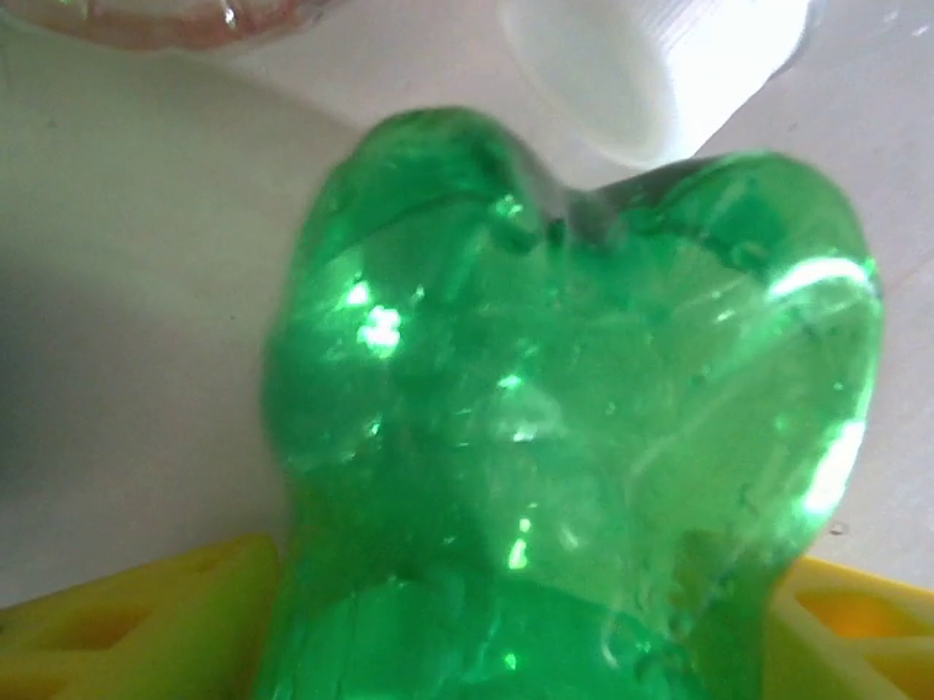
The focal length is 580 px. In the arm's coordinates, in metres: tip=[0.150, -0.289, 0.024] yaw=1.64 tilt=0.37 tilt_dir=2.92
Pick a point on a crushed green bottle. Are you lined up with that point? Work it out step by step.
Crushed green bottle: pixel (569, 438)
Spot straight below the gripper: (477, 562)
Error right in the image ≈ 0.009 m
Error up in the image ≈ 0.026 m
Image right, in the arm's axes = (cos(yaw), sin(yaw)) = (cos(1.64), sin(1.64)) = (-0.069, 0.998)
Image up, in the arm's axes = (-sin(yaw), cos(yaw)) = (-0.998, -0.069)
Move = error right · image right + error up · image up = 0.009 · (-0.069, 0.998) + 0.026 · (-0.998, -0.069) = (-0.027, 0.007) m
Goal = tip + move = (0.150, -0.289) + (-0.027, 0.007) = (0.123, -0.282) m
Length of the move = √((-0.027)² + 0.007²) = 0.028 m
Lined up (within 0.02 m)? 0.028 ≥ 0.02, so no
